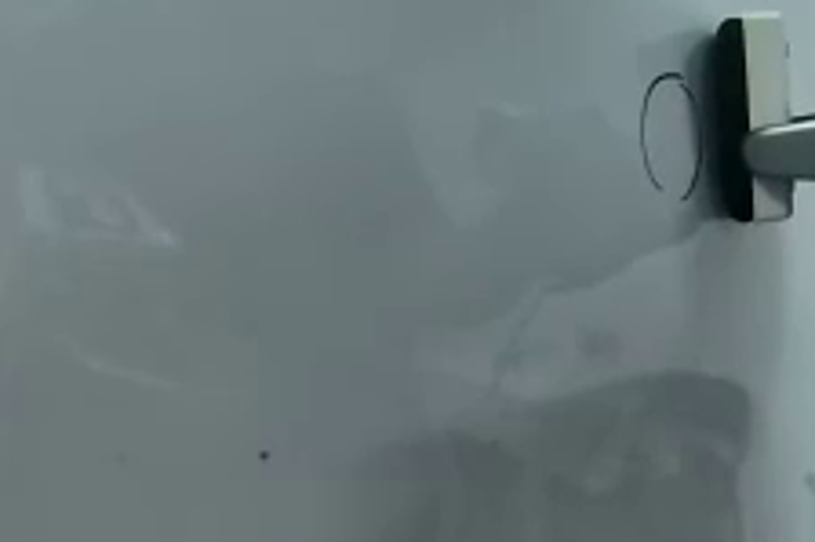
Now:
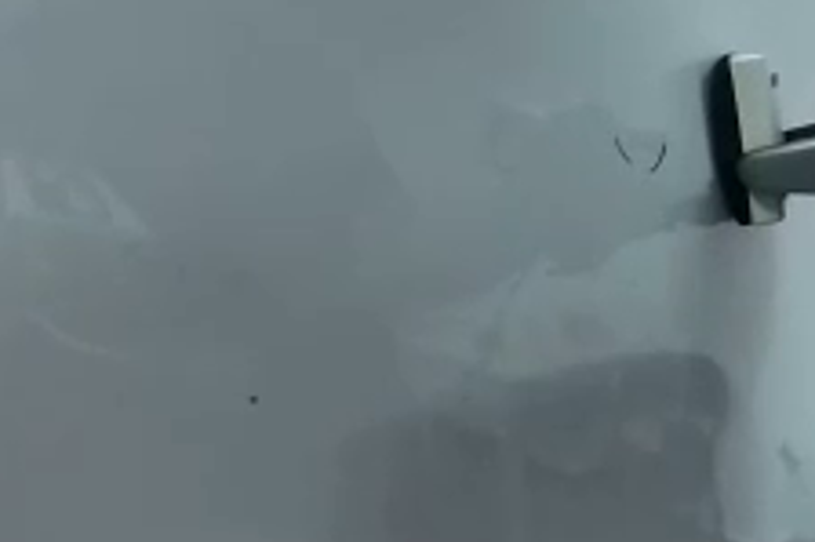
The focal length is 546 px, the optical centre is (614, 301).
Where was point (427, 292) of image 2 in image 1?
[444, 308]
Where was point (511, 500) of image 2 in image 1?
[528, 523]
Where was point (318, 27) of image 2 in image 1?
[334, 35]
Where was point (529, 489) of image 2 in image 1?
[547, 512]
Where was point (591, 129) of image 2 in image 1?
[613, 142]
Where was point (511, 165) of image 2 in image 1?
[531, 178]
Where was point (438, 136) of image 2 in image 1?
[457, 148]
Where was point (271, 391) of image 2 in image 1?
[280, 407]
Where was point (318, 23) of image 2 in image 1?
[334, 31]
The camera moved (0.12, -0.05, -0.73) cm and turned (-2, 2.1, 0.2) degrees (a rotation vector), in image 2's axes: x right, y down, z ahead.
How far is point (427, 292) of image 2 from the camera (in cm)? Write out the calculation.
In image 1: (444, 308)
Lens distortion: small
Without the rotation = (444, 308) rotated by (2, -2.1, -0.2) degrees = (422, 290)
Parallax in x = 422 − 427 = -5 px, too small to triangulate
Estimated depth ≈ 19.7 cm
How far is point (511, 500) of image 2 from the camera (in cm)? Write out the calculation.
In image 1: (528, 523)
Lens distortion: too large to triangulate
Estimated depth ≈ 23.6 cm
